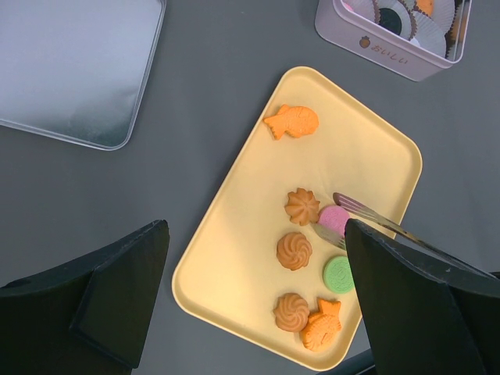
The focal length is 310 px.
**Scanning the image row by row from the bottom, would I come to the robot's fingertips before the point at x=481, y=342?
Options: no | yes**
no

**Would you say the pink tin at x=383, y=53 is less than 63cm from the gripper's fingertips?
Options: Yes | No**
Yes

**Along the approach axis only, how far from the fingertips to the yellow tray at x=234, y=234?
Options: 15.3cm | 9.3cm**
9.3cm

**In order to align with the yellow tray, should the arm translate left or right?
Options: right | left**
left

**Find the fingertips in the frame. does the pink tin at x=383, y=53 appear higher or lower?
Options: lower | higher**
higher

